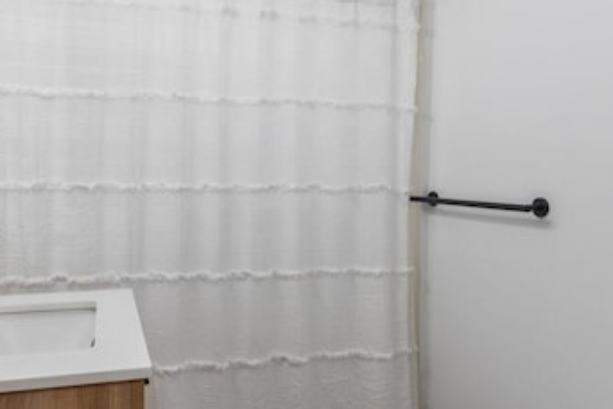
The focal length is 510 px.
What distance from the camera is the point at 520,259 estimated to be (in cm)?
157

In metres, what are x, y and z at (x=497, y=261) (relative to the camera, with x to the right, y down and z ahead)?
(0.56, 0.16, 1.65)

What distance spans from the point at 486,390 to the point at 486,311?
24 cm

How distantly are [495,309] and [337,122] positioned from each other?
0.77 m

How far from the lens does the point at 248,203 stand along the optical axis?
1.73 metres

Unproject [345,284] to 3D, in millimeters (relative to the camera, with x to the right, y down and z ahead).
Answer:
(124, 277, 1866)

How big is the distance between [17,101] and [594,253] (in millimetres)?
1608

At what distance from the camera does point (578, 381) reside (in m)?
1.41

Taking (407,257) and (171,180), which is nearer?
(171,180)

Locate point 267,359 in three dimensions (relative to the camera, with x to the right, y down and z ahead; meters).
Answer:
(-0.14, 0.53, 1.79)

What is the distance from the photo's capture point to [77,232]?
1.53 m

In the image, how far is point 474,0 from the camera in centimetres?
171

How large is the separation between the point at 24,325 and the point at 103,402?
1.79 feet

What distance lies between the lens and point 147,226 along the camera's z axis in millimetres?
1609

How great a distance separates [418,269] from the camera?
2.01 metres

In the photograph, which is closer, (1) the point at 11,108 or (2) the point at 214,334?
(1) the point at 11,108

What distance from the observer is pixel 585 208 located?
4.49 ft

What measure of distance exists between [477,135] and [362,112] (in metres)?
0.38

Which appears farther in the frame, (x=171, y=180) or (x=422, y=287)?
(x=422, y=287)

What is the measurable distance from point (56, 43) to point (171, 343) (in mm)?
1018

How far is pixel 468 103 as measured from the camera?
5.74ft
